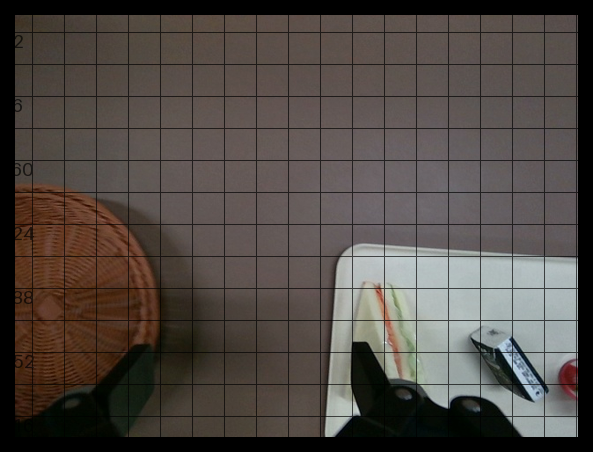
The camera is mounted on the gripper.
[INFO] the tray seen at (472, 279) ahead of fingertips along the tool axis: 26 centimeters
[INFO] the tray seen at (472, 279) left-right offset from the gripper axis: 23 centimeters to the right
